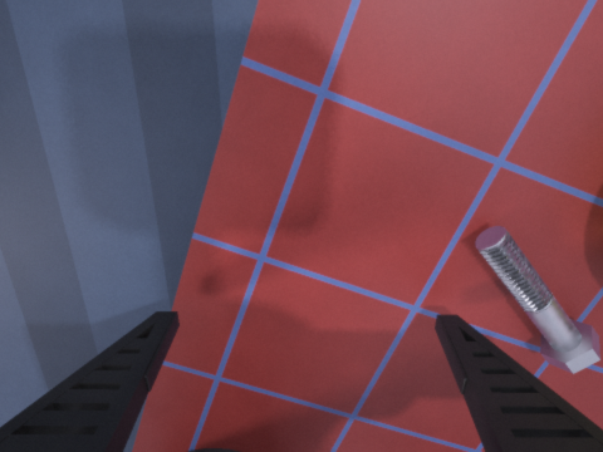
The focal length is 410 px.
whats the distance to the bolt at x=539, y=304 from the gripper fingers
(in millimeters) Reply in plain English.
The gap between the jaw tips and the bolt at x=539, y=304 is about 56 millimeters.
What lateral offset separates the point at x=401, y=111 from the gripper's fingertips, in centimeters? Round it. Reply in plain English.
Measured left/right from the fingertips, the point at x=401, y=111 sits 2 centimeters right.
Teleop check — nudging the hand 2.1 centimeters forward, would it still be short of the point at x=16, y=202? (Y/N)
N
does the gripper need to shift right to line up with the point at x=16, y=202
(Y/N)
N
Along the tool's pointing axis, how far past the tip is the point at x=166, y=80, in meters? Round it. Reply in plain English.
Only counting the approach direction, the point at x=166, y=80 is forward of the fingertip plane by 0.01 meters.
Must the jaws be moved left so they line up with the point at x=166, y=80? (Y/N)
Y
